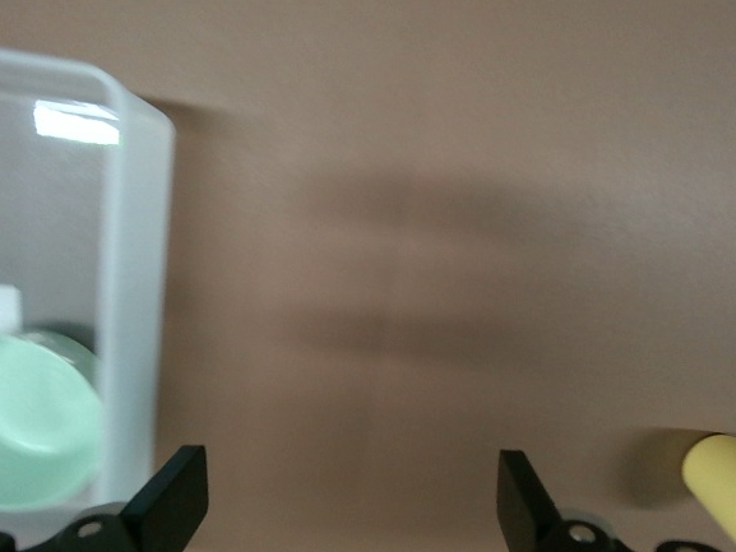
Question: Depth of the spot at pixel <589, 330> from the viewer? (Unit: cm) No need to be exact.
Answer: Looks like 37 centimeters.

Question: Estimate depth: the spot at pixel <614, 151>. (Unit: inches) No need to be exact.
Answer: Looks like 14 inches.

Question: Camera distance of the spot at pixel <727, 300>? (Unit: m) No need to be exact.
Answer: That's 0.37 meters.

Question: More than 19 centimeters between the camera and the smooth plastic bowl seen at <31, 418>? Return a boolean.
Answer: true

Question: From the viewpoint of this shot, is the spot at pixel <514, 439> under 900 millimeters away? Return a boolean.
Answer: true

